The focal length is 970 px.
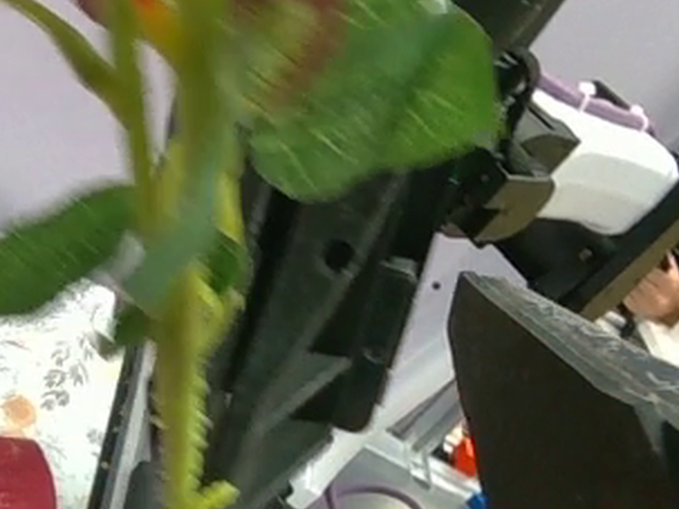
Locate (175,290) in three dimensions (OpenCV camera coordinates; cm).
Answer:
(-2.4, 0.5, 13.7)

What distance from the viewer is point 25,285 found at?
0.13 m

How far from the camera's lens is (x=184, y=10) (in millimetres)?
104

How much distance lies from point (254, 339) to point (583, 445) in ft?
0.39

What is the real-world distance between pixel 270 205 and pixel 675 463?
0.471 feet

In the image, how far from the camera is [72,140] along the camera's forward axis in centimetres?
83.3

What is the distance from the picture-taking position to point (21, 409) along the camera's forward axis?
0.71 metres

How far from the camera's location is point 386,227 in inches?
9.56

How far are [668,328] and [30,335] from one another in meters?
1.07

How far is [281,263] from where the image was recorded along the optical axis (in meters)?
0.21

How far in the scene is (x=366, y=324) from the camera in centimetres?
25.1

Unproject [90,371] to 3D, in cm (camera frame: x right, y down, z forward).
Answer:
(-20.8, 9.7, 79.1)

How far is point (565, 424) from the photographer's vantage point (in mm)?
108

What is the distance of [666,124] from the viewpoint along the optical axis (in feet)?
2.79

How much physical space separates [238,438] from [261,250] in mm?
42

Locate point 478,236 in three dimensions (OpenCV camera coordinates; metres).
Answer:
(0.050, -0.007, 0.371)

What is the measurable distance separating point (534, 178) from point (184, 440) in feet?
0.74
